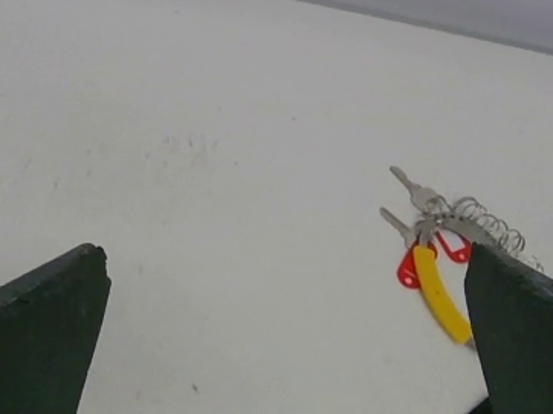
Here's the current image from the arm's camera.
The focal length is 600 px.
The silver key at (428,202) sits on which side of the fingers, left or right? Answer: Right
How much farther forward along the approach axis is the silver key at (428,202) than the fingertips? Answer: 23.7 centimetres
